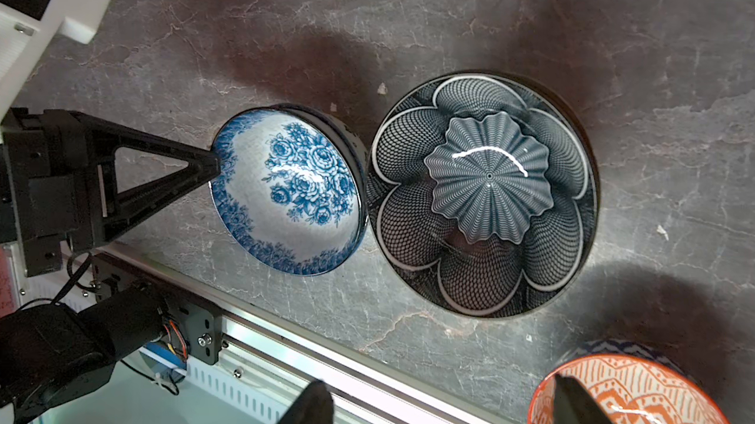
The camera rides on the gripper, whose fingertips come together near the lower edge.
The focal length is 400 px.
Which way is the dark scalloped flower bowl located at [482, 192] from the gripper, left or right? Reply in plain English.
The dark scalloped flower bowl located at [482, 192] is positioned to the gripper's right.
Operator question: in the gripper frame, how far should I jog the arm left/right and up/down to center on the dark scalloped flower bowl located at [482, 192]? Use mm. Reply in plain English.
In the end effector's frame, pointing the fingers straight at the dark scalloped flower bowl located at [482, 192] calls for a shift of 25 millimetres to the right and 24 millimetres down.
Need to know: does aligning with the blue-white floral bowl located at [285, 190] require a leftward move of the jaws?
yep
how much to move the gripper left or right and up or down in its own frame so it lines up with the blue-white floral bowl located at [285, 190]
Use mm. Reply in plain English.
The alignment correction needed for the blue-white floral bowl located at [285, 190] in gripper coordinates is 116 millimetres to the left and 53 millimetres down.
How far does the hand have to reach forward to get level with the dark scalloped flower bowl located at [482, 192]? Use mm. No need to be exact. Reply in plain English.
To be level with the dark scalloped flower bowl located at [482, 192], the gripper must still advance 143 millimetres.
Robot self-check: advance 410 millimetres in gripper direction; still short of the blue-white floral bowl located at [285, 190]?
nope
